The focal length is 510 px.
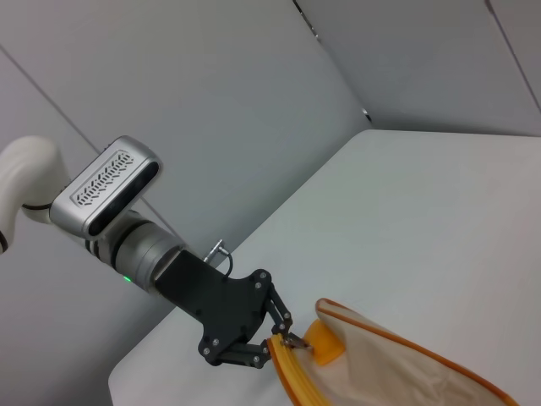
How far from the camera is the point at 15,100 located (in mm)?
719

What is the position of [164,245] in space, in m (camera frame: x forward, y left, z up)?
(0.475, 0.103, -0.039)

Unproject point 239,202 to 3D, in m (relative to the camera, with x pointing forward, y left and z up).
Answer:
(0.871, 0.062, 0.003)

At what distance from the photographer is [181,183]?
828 millimetres

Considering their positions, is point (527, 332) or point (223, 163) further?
point (223, 163)

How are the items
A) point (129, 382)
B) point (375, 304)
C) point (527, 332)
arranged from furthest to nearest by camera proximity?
point (129, 382) → point (375, 304) → point (527, 332)

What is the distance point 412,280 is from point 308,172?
0.409m

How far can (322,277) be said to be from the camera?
25.10 inches

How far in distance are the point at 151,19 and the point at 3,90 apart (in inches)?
9.10

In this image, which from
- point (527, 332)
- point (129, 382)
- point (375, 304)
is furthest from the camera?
point (129, 382)

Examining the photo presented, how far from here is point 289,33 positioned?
85.4cm

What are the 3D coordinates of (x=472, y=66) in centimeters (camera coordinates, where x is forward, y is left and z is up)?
(60.6, -23.1, 16.1)

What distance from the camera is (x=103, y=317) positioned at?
80.6cm

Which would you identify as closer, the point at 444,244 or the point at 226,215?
the point at 444,244

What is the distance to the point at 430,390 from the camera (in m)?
0.392

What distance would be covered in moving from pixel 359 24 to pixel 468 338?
486mm

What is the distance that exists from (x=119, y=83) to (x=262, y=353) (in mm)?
506

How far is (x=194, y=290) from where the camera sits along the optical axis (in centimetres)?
46.2

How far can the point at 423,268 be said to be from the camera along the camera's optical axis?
538 mm

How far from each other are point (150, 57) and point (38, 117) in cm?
18.3

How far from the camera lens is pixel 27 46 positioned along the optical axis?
712 millimetres

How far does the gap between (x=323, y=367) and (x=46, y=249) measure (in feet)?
1.588

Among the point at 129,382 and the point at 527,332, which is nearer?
the point at 527,332
